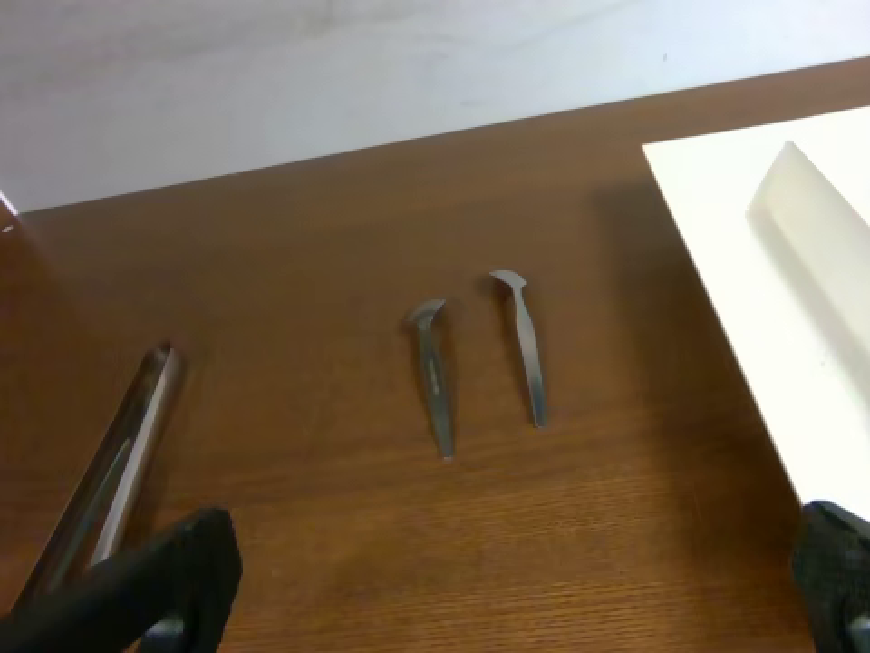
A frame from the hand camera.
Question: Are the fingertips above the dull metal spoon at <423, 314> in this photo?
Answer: no

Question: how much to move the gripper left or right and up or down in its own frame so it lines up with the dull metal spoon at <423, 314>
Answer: left 6.2 centimeters; down 8.5 centimeters

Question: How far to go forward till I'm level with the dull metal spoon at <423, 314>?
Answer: about 27.0 centimeters

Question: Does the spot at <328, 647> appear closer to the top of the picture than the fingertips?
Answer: no

